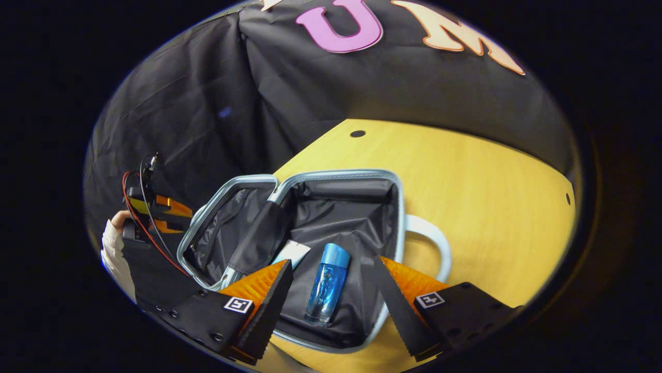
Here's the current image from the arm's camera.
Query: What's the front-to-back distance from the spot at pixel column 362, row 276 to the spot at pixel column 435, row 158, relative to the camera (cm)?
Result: roughly 17 cm
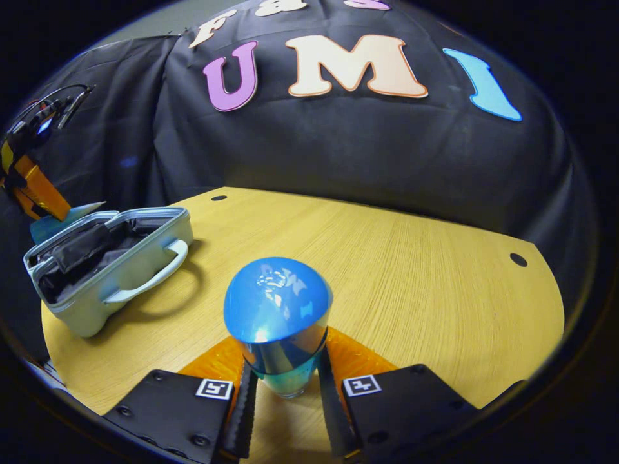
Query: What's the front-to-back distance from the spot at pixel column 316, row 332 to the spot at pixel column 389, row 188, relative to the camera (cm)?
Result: roughly 46 cm
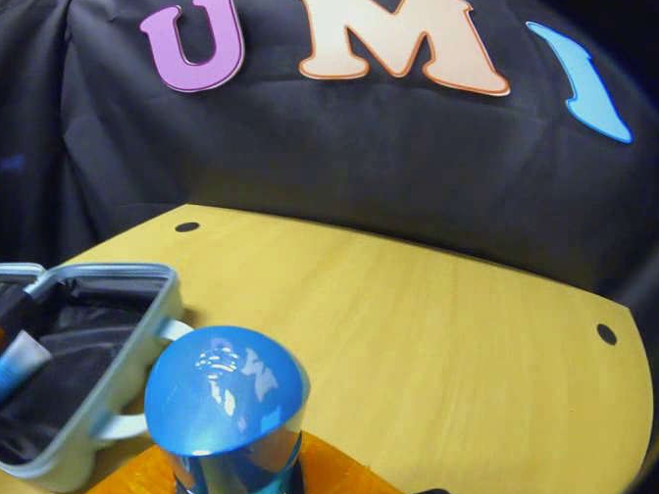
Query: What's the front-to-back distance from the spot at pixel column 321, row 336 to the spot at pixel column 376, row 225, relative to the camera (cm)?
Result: roughly 29 cm
